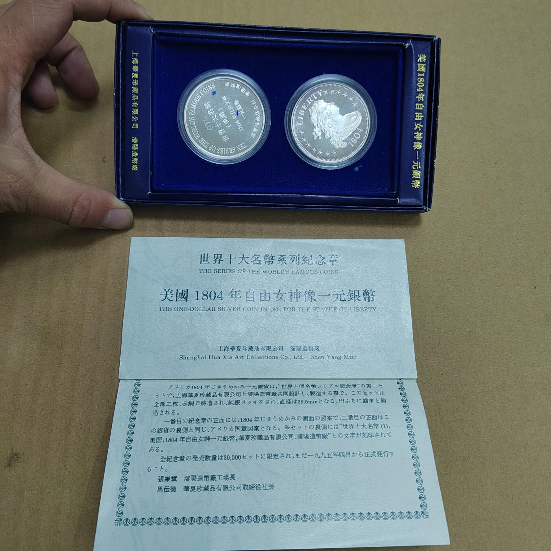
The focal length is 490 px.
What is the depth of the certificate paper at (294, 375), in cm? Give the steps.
Opposite edges: (94, 539), (450, 539)
Physical span ~ 16.5 cm
Span in the image = 450 - 94 = 356 px
Depth = focal length * physical span / span in the image = 490 * 16.5 / 356 = 22.7 cm
